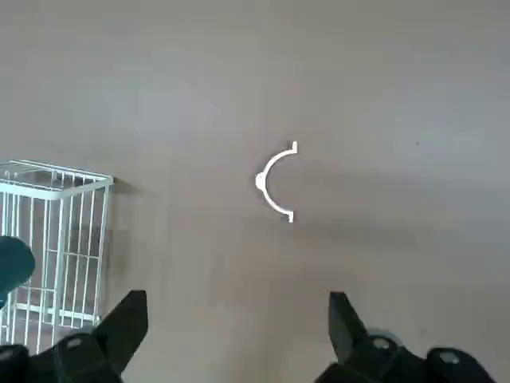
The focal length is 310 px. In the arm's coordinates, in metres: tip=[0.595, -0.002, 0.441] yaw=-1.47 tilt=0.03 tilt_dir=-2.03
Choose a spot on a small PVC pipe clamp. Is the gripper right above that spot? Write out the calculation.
Small PVC pipe clamp: at (260, 181)
Where the gripper would land: (250, 190)
Offset right in the picture ≈ 0.020 m
Offset up in the picture ≈ 0.017 m
Picture right, in the arm's axes = (cos(yaw), sin(yaw)) = (cos(-1.47), sin(-1.47)) = (0.101, -0.995)
Picture up, in the arm's axes = (-sin(yaw), cos(yaw)) = (0.995, 0.101)
Move = offset right × picture right + offset up × picture up = 0.020 × (0.101, -0.995) + 0.017 × (0.995, 0.101) = (0.019, -0.018) m
Goal = tip + move = (0.595, -0.002) + (0.019, -0.018) = (0.614, -0.020) m
Length of the move = √(0.019² + (-0.018)²) = 0.026 m
Lined up (within 0.02 m)? 0.026 ≥ 0.02, so no
